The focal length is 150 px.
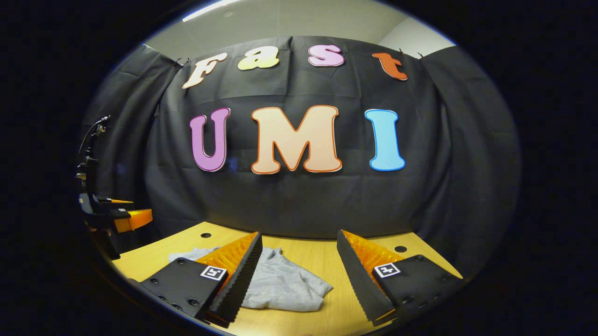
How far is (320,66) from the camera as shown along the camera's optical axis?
56.6 cm

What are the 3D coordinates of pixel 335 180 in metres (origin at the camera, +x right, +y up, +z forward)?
(0.133, -0.037, 0.554)

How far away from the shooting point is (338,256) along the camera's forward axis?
0.473 meters

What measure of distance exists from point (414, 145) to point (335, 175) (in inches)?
16.04

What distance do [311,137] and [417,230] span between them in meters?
0.725

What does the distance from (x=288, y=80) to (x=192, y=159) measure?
0.623 meters

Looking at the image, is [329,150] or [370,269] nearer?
[370,269]

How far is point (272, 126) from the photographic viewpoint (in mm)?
555

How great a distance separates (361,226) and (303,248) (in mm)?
263

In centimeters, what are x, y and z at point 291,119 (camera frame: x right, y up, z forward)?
(-3.3, 23.7, 55.9)

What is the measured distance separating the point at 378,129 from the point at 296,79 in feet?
1.475

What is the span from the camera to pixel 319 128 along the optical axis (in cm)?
55.4

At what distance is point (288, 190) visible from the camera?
1.866 feet

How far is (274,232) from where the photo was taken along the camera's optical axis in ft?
1.944

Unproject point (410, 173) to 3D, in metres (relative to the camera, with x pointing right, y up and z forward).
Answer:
(0.477, -0.007, 0.518)

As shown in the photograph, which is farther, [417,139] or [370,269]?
[417,139]

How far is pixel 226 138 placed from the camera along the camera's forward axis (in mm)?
566

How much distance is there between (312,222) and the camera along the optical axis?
0.564m

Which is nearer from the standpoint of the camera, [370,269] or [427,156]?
[370,269]

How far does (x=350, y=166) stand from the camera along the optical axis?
550 millimetres

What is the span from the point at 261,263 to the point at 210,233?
37.1 cm
